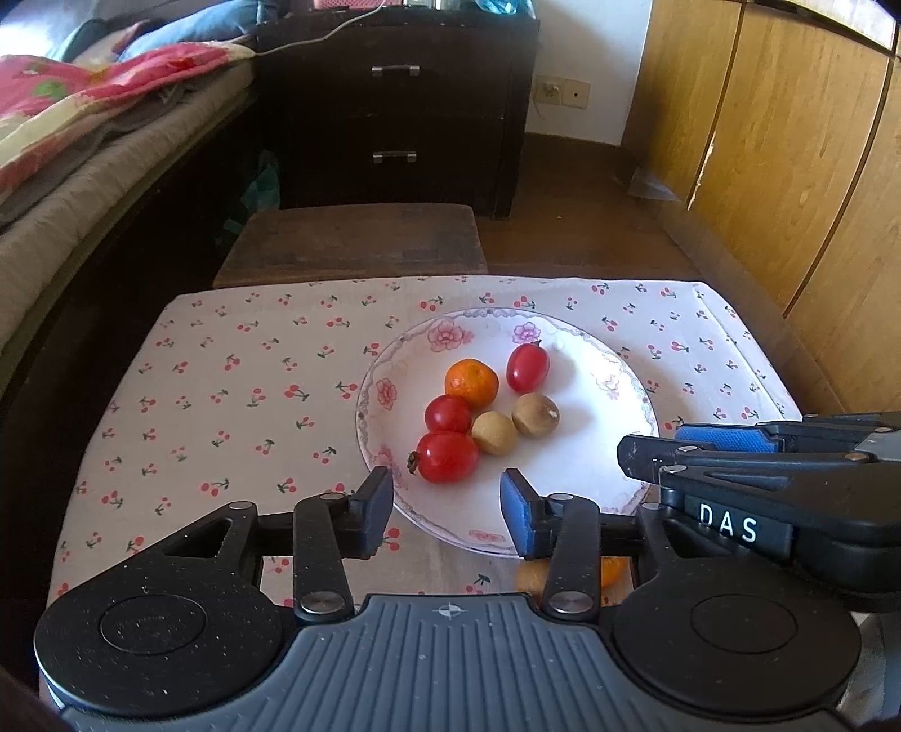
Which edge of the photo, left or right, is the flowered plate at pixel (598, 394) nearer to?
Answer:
right
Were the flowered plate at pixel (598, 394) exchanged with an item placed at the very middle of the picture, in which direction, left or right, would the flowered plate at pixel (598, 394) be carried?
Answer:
left
